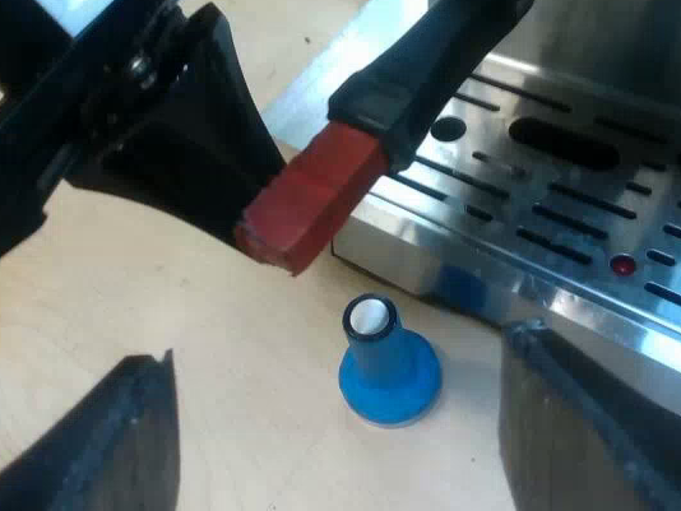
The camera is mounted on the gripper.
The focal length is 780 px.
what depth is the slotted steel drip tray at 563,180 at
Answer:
around 0.378 metres
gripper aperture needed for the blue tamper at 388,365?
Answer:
around 0.048 metres
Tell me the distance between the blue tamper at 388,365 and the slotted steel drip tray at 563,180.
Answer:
around 0.124 metres
